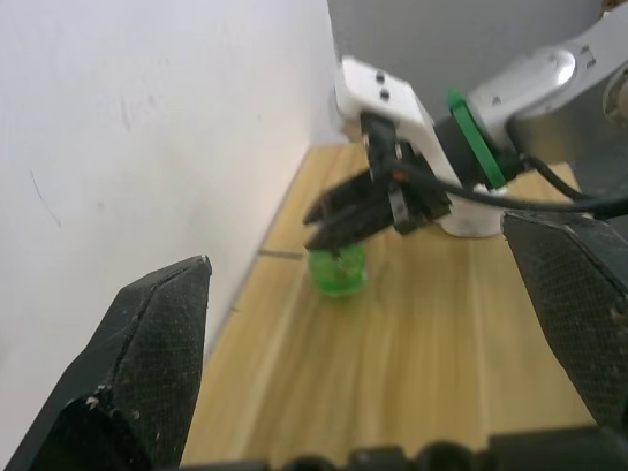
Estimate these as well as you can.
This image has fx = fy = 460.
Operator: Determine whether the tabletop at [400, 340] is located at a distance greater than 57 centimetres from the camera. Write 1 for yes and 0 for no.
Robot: 0
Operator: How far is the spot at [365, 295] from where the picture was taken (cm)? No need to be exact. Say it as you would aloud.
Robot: thirty-five centimetres
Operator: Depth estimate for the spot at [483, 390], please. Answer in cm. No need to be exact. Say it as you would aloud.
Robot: twenty-seven centimetres
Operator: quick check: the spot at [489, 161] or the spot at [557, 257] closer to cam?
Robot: the spot at [557, 257]
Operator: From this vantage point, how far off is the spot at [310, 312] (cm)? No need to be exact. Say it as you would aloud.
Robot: thirty-five centimetres
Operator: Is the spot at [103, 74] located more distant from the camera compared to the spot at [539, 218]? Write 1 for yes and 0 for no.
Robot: 1
